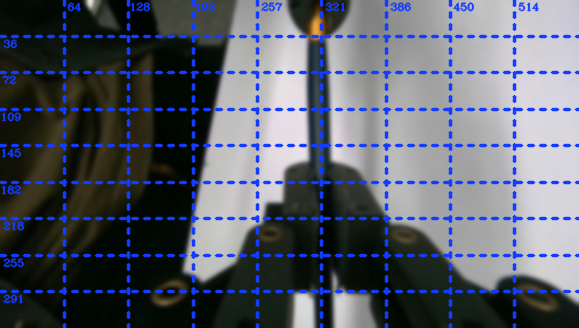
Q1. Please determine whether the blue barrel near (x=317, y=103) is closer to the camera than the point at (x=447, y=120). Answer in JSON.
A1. {"value": true}

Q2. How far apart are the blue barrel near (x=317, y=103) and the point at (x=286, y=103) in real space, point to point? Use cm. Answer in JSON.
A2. {"value_cm": 12.0}

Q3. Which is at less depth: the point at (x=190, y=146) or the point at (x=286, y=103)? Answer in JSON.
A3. {"value": "point at (x=286, y=103)"}

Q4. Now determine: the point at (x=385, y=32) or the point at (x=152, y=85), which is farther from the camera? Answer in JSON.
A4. {"value": "point at (x=152, y=85)"}

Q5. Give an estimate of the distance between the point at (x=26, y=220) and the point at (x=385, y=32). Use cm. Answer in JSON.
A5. {"value_cm": 31.8}

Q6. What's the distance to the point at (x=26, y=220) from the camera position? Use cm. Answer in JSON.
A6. {"value_cm": 23.3}

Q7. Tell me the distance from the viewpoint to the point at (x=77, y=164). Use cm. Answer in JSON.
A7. {"value_cm": 26.2}

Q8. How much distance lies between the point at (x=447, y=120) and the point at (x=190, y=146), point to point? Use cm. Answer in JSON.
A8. {"value_cm": 24.9}

